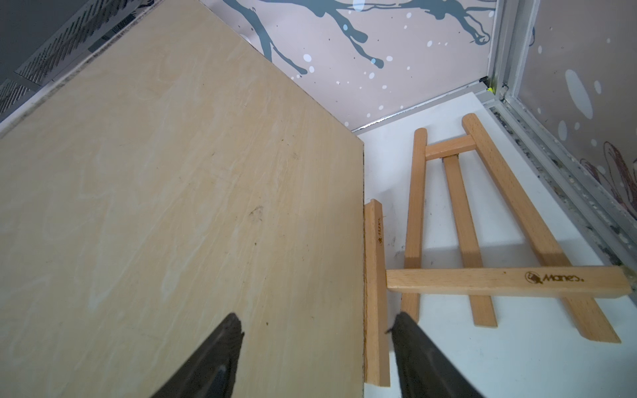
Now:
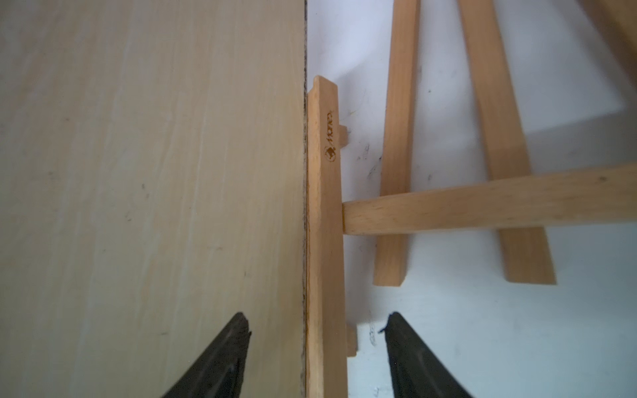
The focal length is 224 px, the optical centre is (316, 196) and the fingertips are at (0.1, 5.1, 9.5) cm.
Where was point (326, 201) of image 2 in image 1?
[378, 267]
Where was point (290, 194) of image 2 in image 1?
[357, 260]
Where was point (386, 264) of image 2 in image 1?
[407, 310]
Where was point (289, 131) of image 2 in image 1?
[355, 224]
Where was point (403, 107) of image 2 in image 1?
[417, 221]
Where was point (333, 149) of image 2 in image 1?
[380, 239]
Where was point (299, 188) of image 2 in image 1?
[361, 257]
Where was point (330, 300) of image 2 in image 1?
[380, 322]
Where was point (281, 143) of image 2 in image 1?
[353, 231]
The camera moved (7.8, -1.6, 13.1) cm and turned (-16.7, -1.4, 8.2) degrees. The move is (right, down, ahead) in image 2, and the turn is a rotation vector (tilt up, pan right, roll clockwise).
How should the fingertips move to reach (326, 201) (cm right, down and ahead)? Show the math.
In image 1: (378, 267)
Lens distortion: small
With the camera's turn undone = (378, 267) rotated by (16.7, 1.4, -8.2) degrees = (386, 190)
Shift in x = 386 - 326 = 60 px
Pixels from centre = 386 - 316 = 70 px
Depth = (focal length * move right - pixels from centre * move ahead) / shift = (224 * 7.8 - 70 * 13.1) / 60 = (1747.2 - 917) / 60 = 830.2 / 60 = 13.8 cm
Right of the camera = (x - centre x) * depth / focal length = (326 - 316) * 13.8 / 224 = 0.6 cm
Down from the camera = (y - centre y) * depth / focal length = (201 - 196) * 13.8 / 224 = 0.3 cm
From the fingertips = (right, down, depth) - fingertips = (0.6, 0.3, 13.8) - (0.1, 5.1, 9.5) = (0.5, -4.8, 4.3) cm
Would the fingertips close on that exact spot? no
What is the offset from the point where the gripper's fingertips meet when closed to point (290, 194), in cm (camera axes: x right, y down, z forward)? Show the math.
In image 1: (357, 260)
Lens distortion: small
With the camera's turn undone = (357, 260) rotated by (16.7, 1.4, -8.2) degrees = (365, 187)
Shift in x = 365 - 290 = 75 px
Pixels from centre = 365 - 316 = 49 px
Depth = (focal length * move right - pixels from centre * move ahead) / shift = (224 * 7.8 - 49 * 13.1) / 75 = (1747.2 - 641.9) / 75 = 1105.3 / 75 = 14.7 cm
Right of the camera = (x - centre x) * depth / focal length = (290 - 316) * 14.7 / 224 = -1.7 cm
Down from the camera = (y - centre y) * depth / focal length = (194 - 196) * 14.7 / 224 = -0.1 cm
From the fingertips = (right, down, depth) - fingertips = (-1.7, -0.1, 14.7) - (0.1, 5.1, 9.5) = (-1.8, -5.2, 5.2) cm
Would the fingertips close on that exact spot? no
